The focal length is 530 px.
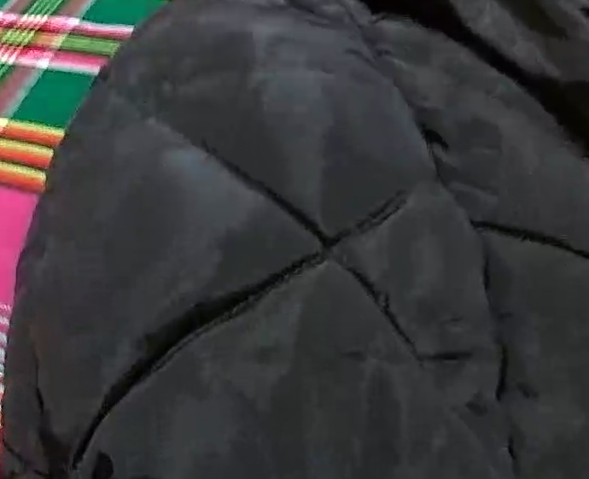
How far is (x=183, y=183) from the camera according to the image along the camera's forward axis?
0.412 feet

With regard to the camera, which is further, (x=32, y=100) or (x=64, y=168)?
(x=32, y=100)

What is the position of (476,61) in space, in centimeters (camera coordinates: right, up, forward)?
(8.6, 8.5, 22.5)

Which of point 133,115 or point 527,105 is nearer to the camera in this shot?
point 133,115

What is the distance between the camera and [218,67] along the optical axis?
0.151 m

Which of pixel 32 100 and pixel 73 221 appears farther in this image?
pixel 32 100

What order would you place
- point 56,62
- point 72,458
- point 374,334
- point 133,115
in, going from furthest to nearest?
1. point 56,62
2. point 133,115
3. point 374,334
4. point 72,458

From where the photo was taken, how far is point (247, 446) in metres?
0.101

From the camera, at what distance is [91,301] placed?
4.30 inches

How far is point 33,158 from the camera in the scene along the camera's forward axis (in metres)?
0.167

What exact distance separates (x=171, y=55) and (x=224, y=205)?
0.063 m

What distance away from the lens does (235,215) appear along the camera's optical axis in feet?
0.407

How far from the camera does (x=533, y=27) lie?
22.3 centimetres

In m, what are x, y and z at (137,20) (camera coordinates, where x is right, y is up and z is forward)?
(-0.069, 0.110, 0.232)

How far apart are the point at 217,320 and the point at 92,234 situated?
38 mm

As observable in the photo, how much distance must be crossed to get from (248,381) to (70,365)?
0.039m

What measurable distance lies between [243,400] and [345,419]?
24 mm

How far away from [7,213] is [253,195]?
0.084 meters

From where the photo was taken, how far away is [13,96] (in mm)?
182

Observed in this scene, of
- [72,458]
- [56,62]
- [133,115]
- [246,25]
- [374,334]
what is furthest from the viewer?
[56,62]

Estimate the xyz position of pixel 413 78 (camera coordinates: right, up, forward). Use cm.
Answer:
(5.1, 6.8, 20.9)

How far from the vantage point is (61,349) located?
0.104 m

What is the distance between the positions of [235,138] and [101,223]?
0.041 metres
